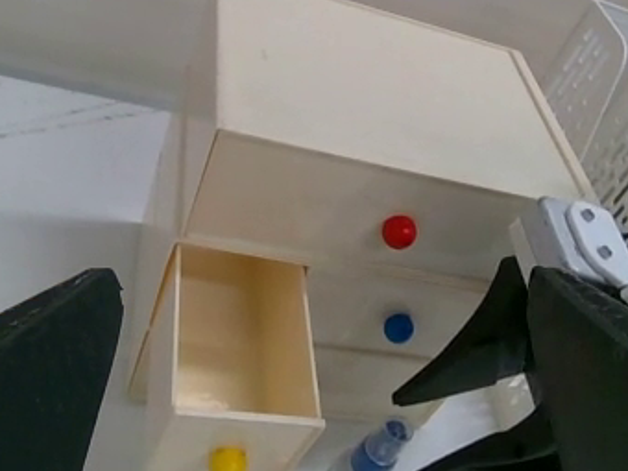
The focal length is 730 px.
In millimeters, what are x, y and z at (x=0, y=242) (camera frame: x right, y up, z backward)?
(-231, -5, -544)

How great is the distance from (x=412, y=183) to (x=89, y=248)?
0.985 ft

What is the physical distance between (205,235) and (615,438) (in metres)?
0.306

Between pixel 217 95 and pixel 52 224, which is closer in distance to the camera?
pixel 217 95

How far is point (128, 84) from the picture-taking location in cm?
72.0

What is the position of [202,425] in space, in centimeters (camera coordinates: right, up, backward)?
(-5.1, -8.7, -33.7)

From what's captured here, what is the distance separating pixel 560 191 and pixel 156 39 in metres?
0.444

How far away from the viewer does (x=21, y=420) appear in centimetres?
10.6

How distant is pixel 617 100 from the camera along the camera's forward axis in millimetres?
641

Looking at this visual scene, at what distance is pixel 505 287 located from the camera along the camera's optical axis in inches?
14.13

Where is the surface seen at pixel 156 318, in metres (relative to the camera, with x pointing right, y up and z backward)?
(-0.091, -0.048, -0.427)

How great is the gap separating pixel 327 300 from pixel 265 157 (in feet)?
0.396

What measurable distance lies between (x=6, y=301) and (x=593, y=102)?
18.21 inches

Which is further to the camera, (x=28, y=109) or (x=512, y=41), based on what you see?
(x=512, y=41)

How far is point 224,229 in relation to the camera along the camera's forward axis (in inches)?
15.21

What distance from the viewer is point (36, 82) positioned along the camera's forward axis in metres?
0.683

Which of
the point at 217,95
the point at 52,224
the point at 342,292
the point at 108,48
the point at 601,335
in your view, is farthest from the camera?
the point at 108,48

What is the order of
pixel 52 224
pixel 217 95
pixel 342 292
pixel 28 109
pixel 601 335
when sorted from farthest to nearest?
pixel 28 109 > pixel 52 224 > pixel 342 292 > pixel 217 95 > pixel 601 335

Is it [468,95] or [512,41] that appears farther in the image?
[512,41]

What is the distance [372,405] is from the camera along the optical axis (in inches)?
21.08

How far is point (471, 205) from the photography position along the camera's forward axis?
39.2 centimetres

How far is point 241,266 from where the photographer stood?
0.487 m

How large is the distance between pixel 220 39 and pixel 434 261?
0.575 ft
